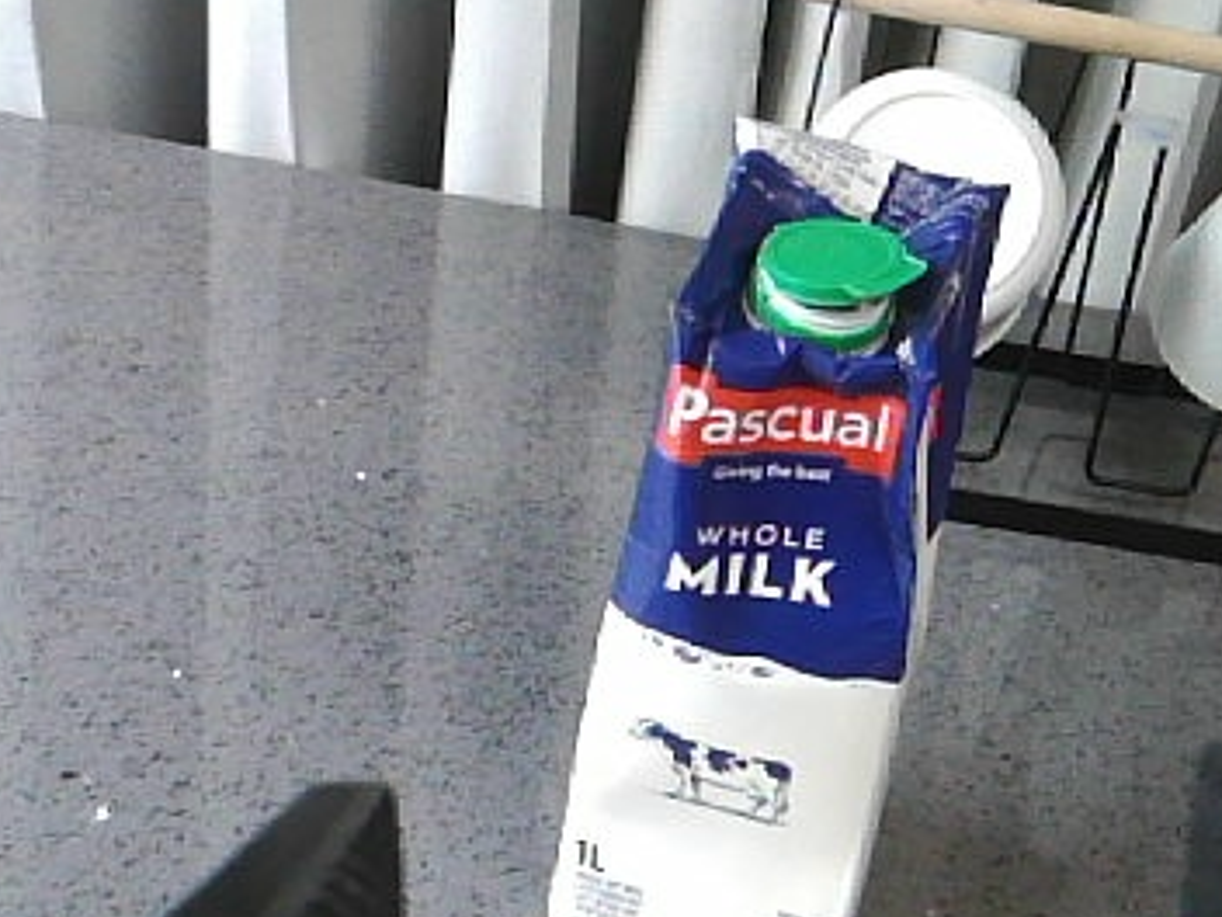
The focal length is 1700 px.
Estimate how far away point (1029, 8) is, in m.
0.597
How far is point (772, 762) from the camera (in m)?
0.386
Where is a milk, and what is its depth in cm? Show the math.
Pixel: (762, 609)
Edges: (626, 531), (921, 594)
Apparent size = sqrt((921 - 626)**2 + (594 - 531)**2) = 302 px
Physical size ~ 6.4 cm
Distance = focal length * physical size / apparent size = 1700 * 6.4 / 302 = 36.0 cm
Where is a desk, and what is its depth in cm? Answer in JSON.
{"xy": [140, 488], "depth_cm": 56.3}
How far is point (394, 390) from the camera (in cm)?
64.2
